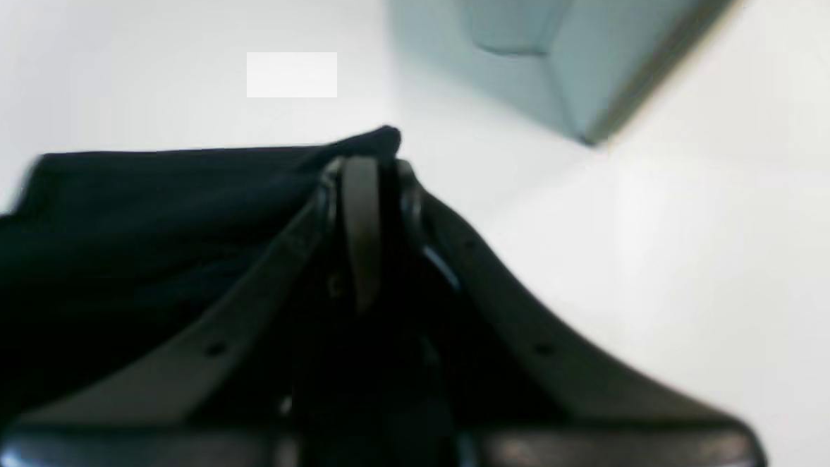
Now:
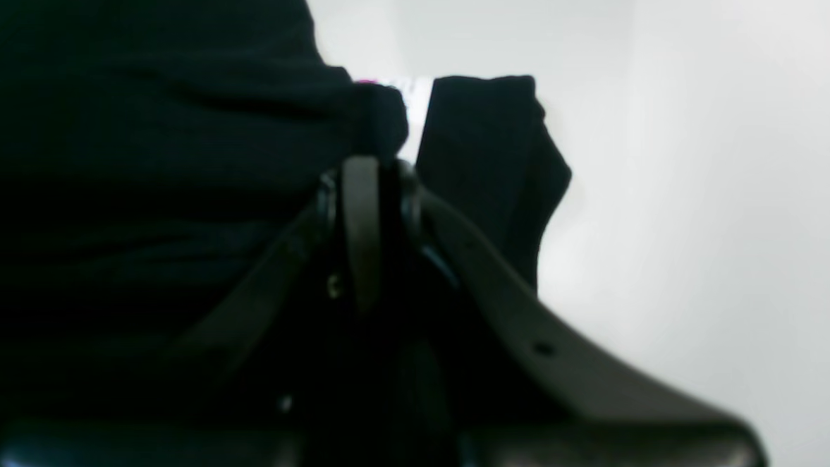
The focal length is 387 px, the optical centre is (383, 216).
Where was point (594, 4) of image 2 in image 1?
[583, 273]
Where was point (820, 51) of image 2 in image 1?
[794, 308]
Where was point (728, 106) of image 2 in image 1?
[716, 378]
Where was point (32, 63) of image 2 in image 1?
[99, 368]
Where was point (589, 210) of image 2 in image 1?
out of view
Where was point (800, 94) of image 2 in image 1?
[781, 359]
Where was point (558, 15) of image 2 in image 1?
[553, 287]
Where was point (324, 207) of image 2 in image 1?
on the gripper
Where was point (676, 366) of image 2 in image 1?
out of view
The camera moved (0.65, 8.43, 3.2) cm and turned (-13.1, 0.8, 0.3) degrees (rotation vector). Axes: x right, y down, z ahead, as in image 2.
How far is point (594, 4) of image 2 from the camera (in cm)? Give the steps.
Match in image 1: (583, 273)
Lens distortion: small
With the camera's turn undone = (583, 273) rotated by (13.1, -0.8, -0.3) degrees = (575, 183)
Disparity in y = 183 - 4 = 179 px
Pixels from centre = 183 - 216 = -33 px
Depth = (focal length * move down - pixels from centre * move ahead) / disparity = (387 * 8.43 - (-33) * 3.2) / 179 = (3262.41 - (-105.6)) / 179 = 3368.01 / 179 = 18.8 cm
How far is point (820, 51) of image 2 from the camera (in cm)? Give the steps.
Match in image 1: (794, 308)
Lens distortion: too large to triangulate
Depth ≈ 19.1 cm
